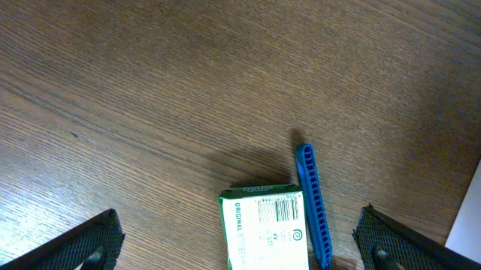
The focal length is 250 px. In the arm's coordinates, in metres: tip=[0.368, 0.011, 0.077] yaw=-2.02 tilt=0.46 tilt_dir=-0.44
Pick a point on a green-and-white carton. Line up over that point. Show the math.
Green-and-white carton: at (263, 218)
Going straight down, the gripper lands at: (240, 183)
Gap right in the image ≈ 0.014 m
Gap up in the image ≈ -0.019 m
Image right, in the arm's axes = (cos(yaw), sin(yaw)) = (cos(-2.02), sin(-2.02)) = (-0.434, -0.901)
Image up, in the arm's axes = (-sin(yaw), cos(yaw)) = (0.901, -0.434)
Move = gap right × image right + gap up × image up = 0.014 × (-0.434, -0.901) + (-0.019) × (0.901, -0.434) = (-0.023, -0.004) m
Goal = tip + move = (0.368, 0.011) + (-0.023, -0.004) = (0.345, 0.007) m
Length of the move = √((-0.023)² + (-0.004)²) = 0.023 m
Lined up before moving (within 0.02 m)? 0.023 ≥ 0.02, so no
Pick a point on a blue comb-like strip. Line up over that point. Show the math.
Blue comb-like strip: at (304, 150)
Going straight down, the gripper lands at: (240, 183)
Gap right in the image ≈ 0.046 m
Gap up in the image ≈ 0.023 m
Image right, in the arm's axes = (cos(yaw), sin(yaw)) = (cos(-2.02), sin(-2.02)) = (-0.434, -0.901)
Image up, in the arm's axes = (-sin(yaw), cos(yaw)) = (0.901, -0.434)
Move = gap right × image right + gap up × image up = 0.046 × (-0.434, -0.901) + 0.023 × (0.901, -0.434) = (0.001, -0.051) m
Goal = tip + move = (0.368, 0.011) + (0.001, -0.051) = (0.369, -0.040) m
Length of the move = √(0.001² + (-0.051)²) = 0.051 m
Lined up before moving (within 0.02 m)? 0.051 ≥ 0.02, so no
